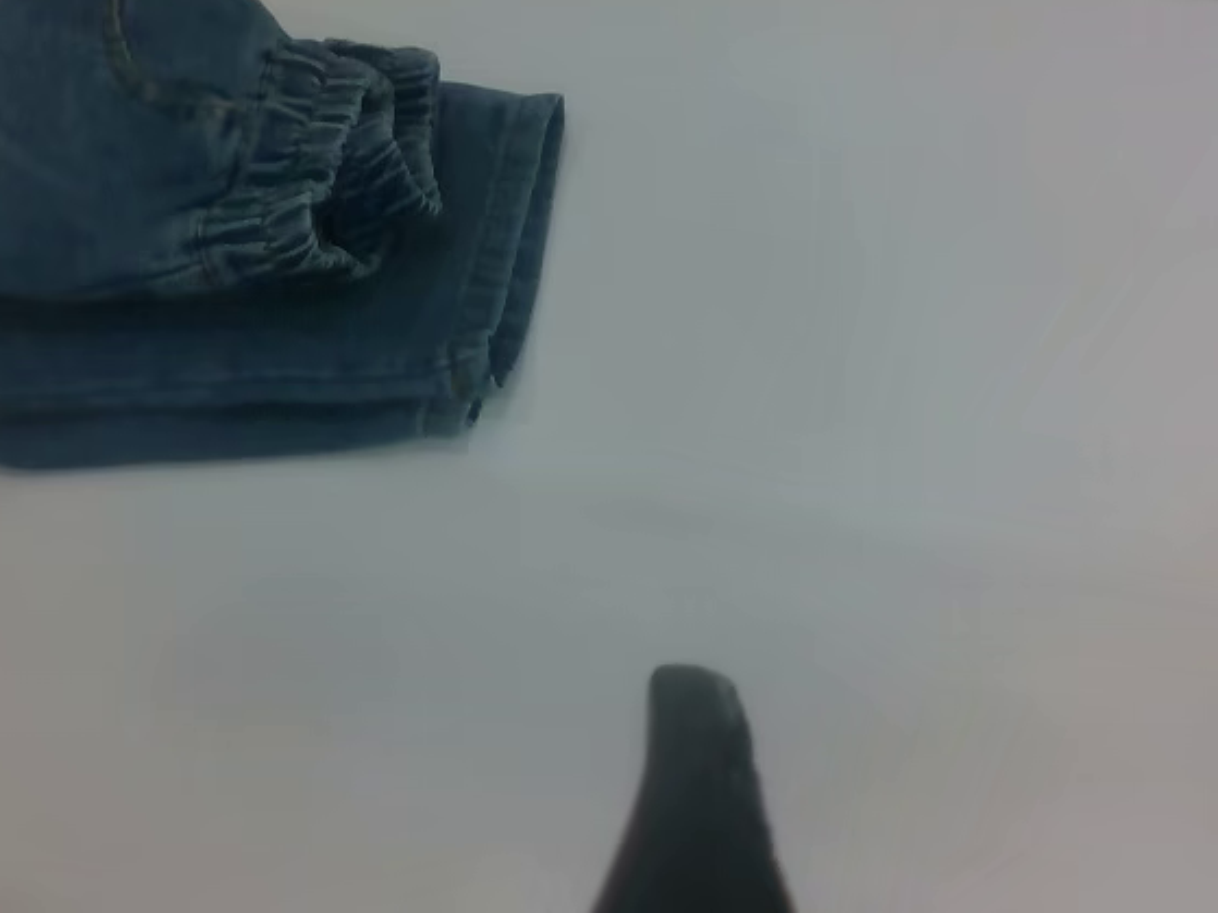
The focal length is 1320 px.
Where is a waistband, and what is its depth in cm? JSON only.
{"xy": [303, 164], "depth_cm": 52.5}
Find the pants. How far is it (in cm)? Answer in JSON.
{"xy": [88, 214], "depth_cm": 53.2}
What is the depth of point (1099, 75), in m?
0.669
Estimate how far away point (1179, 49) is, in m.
0.679
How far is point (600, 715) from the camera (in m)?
0.475
